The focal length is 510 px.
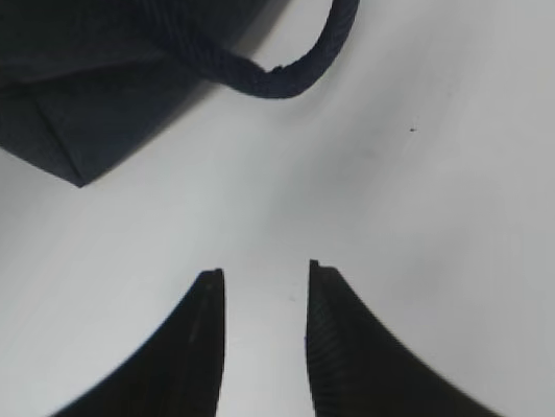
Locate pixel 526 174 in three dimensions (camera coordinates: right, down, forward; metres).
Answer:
(0.150, -0.021, 0.312)

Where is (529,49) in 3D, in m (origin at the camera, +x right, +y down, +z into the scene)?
(0.159, -0.100, 0.326)

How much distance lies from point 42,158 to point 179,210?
76 millimetres

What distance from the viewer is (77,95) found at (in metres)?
0.215

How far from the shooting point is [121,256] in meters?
0.284

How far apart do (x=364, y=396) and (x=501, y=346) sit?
25.5cm

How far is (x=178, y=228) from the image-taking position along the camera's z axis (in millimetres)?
289

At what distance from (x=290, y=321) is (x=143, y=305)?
3.20 inches

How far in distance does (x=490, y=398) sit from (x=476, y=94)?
0.582 feet

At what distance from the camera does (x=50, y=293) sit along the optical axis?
10.91 inches

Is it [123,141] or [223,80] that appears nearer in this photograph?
[223,80]

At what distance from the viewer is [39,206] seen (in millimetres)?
283

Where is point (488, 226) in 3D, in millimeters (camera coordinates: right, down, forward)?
(124, 10, 305)

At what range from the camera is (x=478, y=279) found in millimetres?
299

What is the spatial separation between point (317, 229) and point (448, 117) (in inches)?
4.22

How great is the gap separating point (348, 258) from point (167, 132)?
0.421ft

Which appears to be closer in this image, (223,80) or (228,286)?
(223,80)

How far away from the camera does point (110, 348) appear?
0.276 meters

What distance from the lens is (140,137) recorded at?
10.51 inches

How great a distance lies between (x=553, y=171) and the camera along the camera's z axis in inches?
12.35
